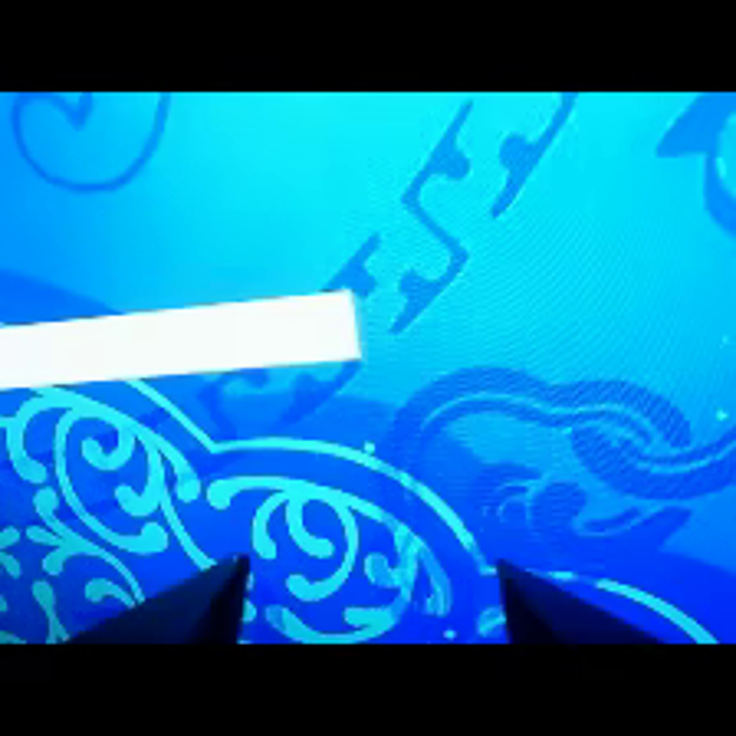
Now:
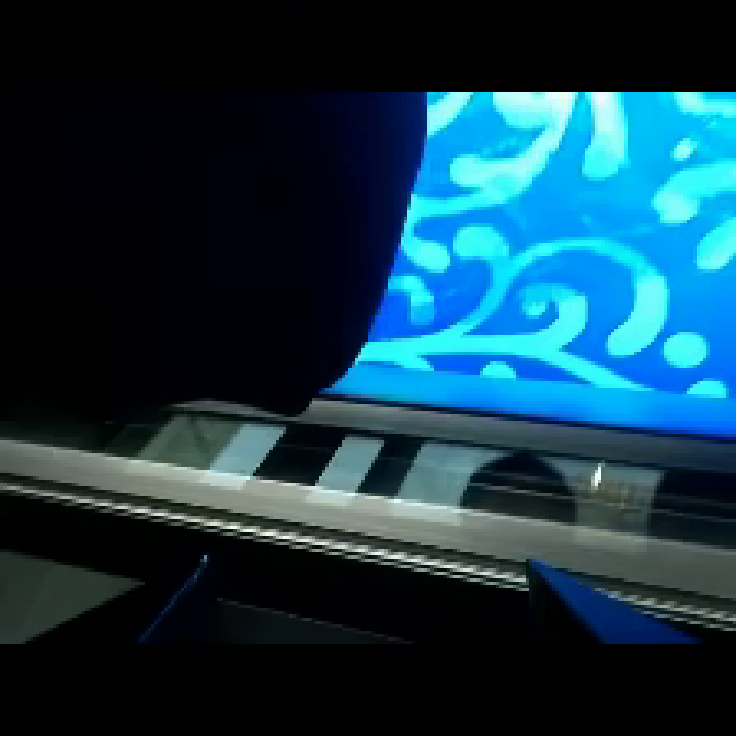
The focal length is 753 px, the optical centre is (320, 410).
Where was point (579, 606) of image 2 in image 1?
on the gripper
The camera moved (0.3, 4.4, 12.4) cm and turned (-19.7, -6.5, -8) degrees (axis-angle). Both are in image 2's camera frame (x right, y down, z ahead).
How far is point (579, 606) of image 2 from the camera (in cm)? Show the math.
Same point in image 1: it moves with the camera, so can't triangulate
Estimated depth ≈ 16.1 cm
